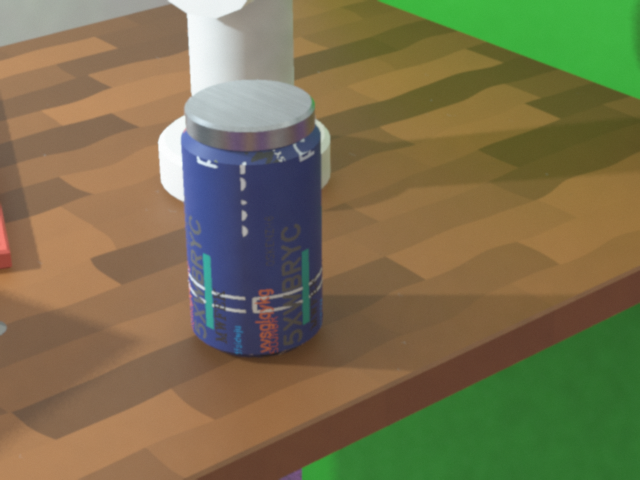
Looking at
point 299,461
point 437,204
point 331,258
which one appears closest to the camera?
point 299,461

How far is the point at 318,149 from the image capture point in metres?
0.82

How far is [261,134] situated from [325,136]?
0.27 m

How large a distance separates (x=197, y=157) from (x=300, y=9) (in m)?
0.63

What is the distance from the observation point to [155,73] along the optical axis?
1261 mm

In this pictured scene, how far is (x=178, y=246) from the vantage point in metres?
0.98

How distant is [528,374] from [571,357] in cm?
6.8

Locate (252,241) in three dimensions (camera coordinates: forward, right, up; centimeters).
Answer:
(81.5, -3.8, -0.1)

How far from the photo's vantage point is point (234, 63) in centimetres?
99.5

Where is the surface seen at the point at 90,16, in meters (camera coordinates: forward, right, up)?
(1.643, -0.258, 0.251)

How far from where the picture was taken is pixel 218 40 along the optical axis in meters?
0.99

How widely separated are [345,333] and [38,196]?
0.29m

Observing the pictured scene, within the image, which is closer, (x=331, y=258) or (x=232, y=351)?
(x=232, y=351)

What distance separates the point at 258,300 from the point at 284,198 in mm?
64

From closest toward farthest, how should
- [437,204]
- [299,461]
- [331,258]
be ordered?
1. [299,461]
2. [331,258]
3. [437,204]

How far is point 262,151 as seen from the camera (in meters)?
0.80

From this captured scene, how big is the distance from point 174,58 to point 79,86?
3.88 inches

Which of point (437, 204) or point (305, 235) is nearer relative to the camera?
point (305, 235)

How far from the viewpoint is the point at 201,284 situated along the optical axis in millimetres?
843

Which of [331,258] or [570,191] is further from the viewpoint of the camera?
[570,191]

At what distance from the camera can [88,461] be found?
76.9cm

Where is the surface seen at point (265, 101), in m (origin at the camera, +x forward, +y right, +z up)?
(0.820, -0.031, 0.078)

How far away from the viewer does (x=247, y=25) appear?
3.222ft
